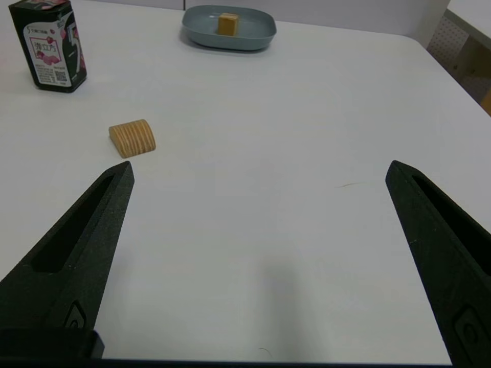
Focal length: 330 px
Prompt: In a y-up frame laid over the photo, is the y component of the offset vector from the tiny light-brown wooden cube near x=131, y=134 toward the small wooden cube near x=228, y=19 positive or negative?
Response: positive

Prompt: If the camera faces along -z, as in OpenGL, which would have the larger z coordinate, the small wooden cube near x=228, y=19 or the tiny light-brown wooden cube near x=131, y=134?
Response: the tiny light-brown wooden cube

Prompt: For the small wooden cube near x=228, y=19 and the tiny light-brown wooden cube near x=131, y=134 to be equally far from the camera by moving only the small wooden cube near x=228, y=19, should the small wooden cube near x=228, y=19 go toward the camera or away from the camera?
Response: toward the camera

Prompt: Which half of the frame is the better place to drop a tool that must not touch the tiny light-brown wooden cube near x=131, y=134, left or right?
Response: right

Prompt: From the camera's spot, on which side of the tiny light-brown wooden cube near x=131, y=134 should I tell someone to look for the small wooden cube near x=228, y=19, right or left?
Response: right

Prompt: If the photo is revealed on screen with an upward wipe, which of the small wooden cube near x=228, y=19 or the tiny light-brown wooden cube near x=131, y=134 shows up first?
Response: the tiny light-brown wooden cube

